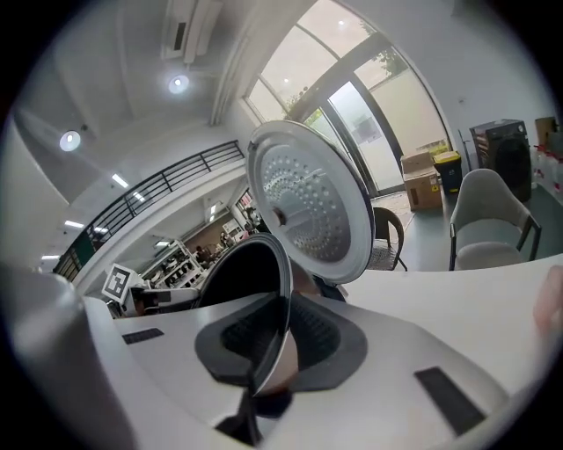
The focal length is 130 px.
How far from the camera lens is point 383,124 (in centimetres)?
183.6

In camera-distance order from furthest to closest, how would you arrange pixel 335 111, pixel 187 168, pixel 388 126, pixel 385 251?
pixel 187 168
pixel 335 111
pixel 388 126
pixel 385 251

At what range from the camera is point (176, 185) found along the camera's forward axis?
143.56 inches

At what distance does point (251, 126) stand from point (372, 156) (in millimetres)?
3909

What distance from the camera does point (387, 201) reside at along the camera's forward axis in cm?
237.4

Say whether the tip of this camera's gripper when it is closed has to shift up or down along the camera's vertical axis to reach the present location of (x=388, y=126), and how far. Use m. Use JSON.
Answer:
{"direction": "up", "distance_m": 2.063}

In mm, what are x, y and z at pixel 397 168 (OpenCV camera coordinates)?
(2382, -1292, 2149)

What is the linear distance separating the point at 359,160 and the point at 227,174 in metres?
4.10

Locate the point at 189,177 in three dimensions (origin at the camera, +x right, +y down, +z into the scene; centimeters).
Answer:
(-323.2, -182.4, 388.4)

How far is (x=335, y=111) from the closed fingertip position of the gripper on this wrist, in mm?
3692

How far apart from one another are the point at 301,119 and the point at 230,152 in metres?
3.14

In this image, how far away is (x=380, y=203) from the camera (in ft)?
8.24

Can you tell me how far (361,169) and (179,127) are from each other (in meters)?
6.50

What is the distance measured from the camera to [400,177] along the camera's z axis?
219.3 cm

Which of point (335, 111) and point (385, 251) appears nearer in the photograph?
point (385, 251)

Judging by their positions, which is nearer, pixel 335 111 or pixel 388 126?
pixel 388 126

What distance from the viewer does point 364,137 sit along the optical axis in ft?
7.45

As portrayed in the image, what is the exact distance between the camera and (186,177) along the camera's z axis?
381.3 centimetres

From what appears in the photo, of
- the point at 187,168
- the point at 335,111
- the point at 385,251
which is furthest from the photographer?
the point at 187,168

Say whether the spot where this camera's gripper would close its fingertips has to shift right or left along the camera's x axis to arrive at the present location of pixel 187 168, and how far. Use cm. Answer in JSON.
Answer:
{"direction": "left", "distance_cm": 332.3}

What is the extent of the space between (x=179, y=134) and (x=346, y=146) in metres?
5.78

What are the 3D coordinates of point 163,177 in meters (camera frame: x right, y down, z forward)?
(-3.988, -1.727, 3.386)

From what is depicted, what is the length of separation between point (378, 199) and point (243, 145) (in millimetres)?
5090

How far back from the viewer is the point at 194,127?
13.051ft

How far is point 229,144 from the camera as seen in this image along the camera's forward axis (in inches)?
183.53

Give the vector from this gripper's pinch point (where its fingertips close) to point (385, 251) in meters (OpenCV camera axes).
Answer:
(0.850, 0.128, 0.831)
